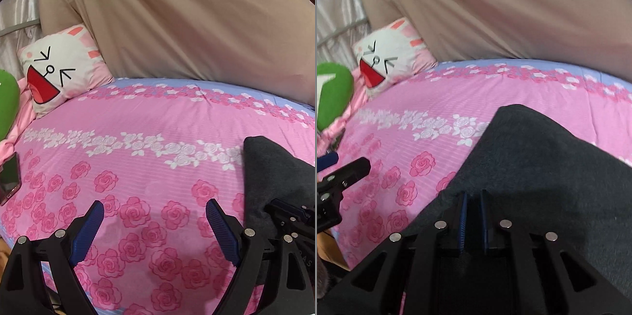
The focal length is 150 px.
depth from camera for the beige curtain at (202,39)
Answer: I'd estimate 35.1cm.
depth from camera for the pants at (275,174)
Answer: I'd estimate 15.8cm.
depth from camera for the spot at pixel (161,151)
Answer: I'd estimate 24.6cm.
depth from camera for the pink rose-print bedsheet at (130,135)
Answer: I'd estimate 28.3cm.
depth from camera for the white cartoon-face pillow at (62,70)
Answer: I'd estimate 39.9cm.
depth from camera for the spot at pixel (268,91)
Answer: I'd estimate 43.4cm.
